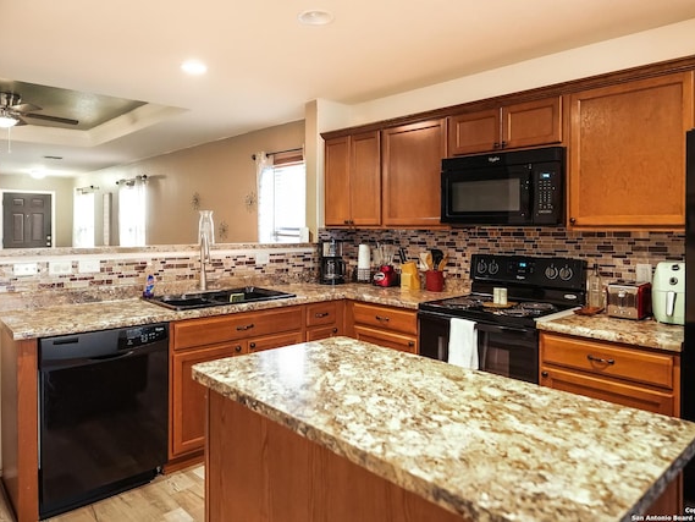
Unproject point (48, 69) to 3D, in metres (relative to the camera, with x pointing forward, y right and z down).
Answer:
(3.20, -1.90, -1.22)

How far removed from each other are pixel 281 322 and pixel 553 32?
7.40 feet

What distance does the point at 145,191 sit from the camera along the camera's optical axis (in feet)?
23.6

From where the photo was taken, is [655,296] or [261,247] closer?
[655,296]

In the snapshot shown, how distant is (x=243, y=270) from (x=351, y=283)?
0.88m

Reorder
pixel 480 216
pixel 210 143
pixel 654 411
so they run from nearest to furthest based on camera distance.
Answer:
pixel 654 411 < pixel 480 216 < pixel 210 143

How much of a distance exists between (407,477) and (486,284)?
8.42 ft

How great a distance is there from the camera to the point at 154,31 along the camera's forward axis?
8.69 ft

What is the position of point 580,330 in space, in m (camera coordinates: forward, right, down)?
(2.31, 1.06, 0.32)

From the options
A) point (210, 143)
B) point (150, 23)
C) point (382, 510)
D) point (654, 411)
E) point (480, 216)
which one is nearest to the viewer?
point (382, 510)

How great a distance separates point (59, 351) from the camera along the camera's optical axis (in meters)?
2.31

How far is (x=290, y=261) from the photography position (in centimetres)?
398

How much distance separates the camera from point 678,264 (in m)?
2.33

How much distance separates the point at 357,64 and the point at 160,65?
1.23 meters

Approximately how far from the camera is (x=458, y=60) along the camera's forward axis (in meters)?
3.12

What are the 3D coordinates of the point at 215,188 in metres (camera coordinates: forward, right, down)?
(5.77, -1.50, -0.82)

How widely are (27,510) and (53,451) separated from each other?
259 millimetres

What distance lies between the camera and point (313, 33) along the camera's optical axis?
2.69 m

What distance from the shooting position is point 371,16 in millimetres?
2477

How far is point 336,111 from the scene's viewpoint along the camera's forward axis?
412cm

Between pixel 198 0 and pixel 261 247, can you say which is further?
pixel 261 247

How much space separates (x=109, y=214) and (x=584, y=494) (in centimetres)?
890

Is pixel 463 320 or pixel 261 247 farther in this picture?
pixel 261 247
